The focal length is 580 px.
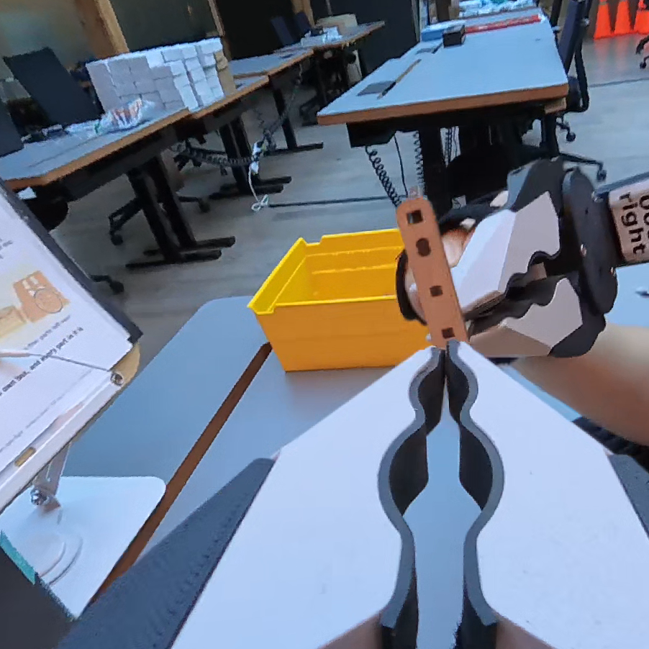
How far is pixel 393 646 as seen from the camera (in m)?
0.067

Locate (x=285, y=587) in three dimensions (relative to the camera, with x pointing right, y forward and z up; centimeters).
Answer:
(-0.5, 7.3, -3.4)

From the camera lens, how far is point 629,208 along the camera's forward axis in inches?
11.08

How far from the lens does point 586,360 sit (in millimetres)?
395

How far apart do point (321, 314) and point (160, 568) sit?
0.622 meters

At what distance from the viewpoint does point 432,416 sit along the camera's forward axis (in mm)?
124

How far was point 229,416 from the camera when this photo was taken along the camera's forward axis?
71.7 cm

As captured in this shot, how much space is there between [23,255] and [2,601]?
30.2 centimetres

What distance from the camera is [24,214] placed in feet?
1.898

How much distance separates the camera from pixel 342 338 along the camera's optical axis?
715mm

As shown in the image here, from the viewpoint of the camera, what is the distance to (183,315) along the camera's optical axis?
3022 mm

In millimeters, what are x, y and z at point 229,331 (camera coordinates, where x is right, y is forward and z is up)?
(-129, 924, -21)

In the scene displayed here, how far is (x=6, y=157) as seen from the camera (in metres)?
2.882

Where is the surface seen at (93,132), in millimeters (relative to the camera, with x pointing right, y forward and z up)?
(-965, 3024, 812)

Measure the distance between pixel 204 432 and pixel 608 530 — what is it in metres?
0.661
